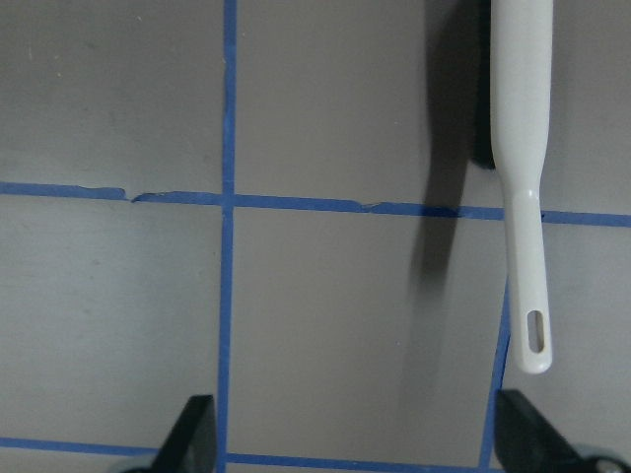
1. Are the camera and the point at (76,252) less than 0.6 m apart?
yes
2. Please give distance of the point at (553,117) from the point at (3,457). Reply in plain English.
The point at (553,117) and the point at (3,457) are 0.572 m apart.
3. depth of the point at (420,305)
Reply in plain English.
The camera depth at the point at (420,305) is 0.388 m.
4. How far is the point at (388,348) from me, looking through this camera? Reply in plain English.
The point at (388,348) lies at roughly 0.396 m from the camera.
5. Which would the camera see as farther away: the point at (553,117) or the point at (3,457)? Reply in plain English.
When the point at (553,117) and the point at (3,457) are compared by camera distance, the farther is the point at (3,457).
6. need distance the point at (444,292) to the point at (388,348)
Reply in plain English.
The vector from the point at (444,292) to the point at (388,348) has a length of 0.068 m.
